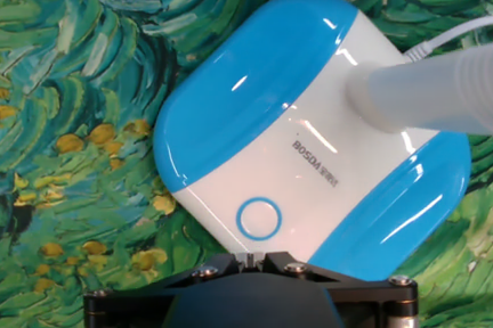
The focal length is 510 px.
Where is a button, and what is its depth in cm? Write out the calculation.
Pixel: (258, 213)
Edge pixels: (236, 219), (281, 219)
Size in pixels = 281 − 236 = 45 px
Physical size ≈ 2.6 cm
Distance from the camera = focal length × physical size ÷ size in pixels = 510 × 2.6 ÷ 45 = 29.5 cm
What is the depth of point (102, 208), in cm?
32.5
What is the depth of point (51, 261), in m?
0.325
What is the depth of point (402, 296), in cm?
12.4
